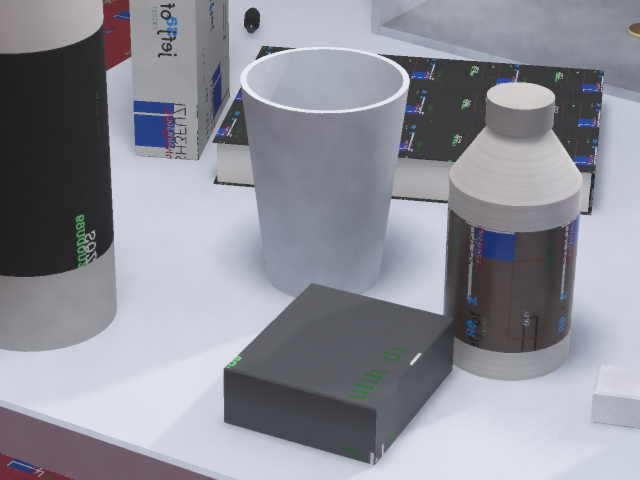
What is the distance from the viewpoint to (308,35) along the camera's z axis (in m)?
1.242

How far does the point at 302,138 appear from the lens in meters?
0.879

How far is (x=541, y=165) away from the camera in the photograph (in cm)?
82.8

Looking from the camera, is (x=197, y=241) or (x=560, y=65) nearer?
(x=197, y=241)

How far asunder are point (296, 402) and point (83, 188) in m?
0.144

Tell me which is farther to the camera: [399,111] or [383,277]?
[383,277]

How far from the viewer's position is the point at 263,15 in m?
1.273

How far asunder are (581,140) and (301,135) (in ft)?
0.722

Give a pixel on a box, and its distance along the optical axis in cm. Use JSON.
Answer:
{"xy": [339, 372], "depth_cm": 81.7}

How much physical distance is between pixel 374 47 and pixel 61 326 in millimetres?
409

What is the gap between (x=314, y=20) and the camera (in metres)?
1.266

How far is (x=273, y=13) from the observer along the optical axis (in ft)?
4.188

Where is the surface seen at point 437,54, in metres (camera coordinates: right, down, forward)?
(0.075, -0.119, 1.215)

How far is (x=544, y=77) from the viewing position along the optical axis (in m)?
1.116

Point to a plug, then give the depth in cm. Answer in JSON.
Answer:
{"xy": [252, 20], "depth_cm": 124.4}

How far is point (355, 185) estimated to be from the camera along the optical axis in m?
0.896

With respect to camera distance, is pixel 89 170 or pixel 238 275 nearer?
pixel 89 170

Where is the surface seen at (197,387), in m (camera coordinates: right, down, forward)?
(-0.056, 0.067, 0.859)

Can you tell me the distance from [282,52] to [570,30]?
1.164ft
